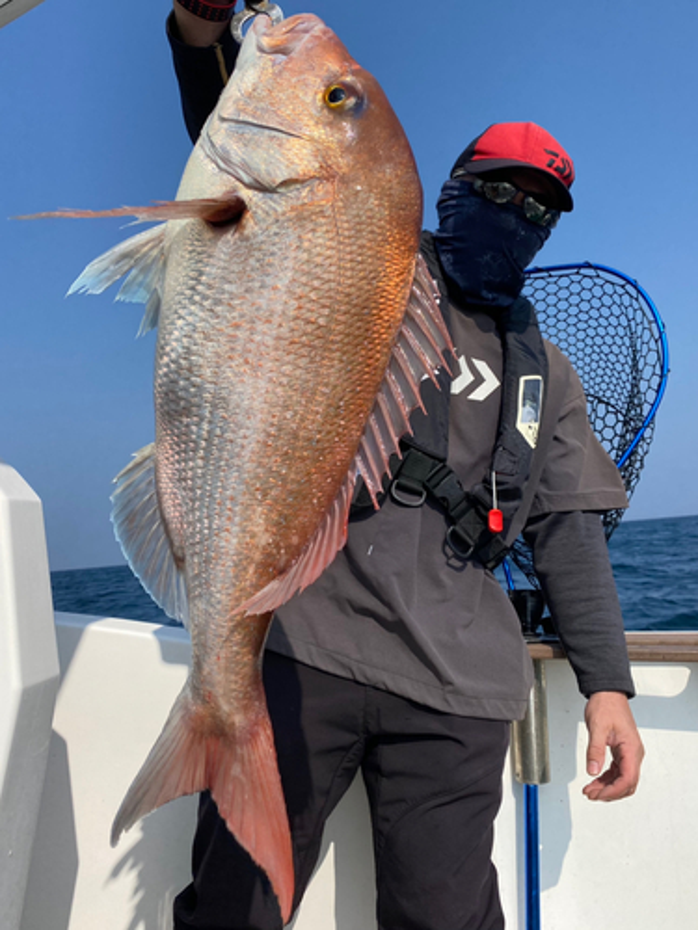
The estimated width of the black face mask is 0.22 m.
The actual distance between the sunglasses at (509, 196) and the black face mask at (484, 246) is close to 0.09 m.
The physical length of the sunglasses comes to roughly 0.18 m.
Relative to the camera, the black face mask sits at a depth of 1.25 m.
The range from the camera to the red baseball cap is 1.22 m.
